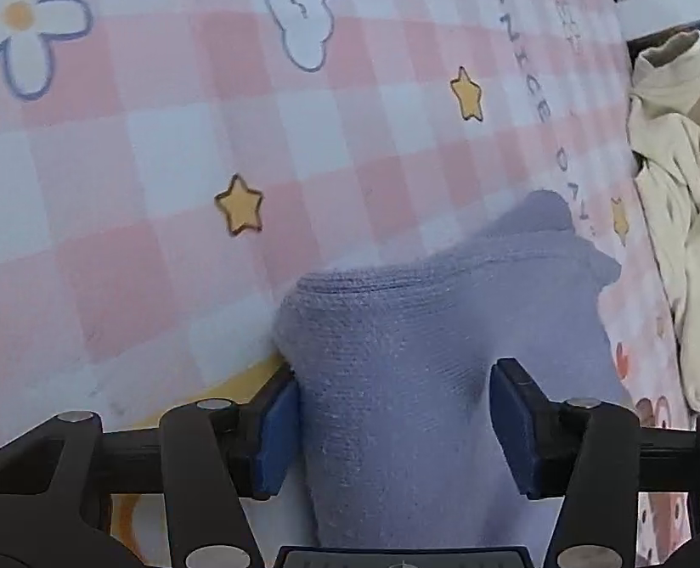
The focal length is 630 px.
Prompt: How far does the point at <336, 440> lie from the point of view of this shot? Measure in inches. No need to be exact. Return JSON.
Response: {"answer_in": 6}

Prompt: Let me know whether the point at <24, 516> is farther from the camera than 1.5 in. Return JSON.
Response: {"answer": true}

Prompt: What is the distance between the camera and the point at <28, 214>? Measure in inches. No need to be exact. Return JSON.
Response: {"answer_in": 5}

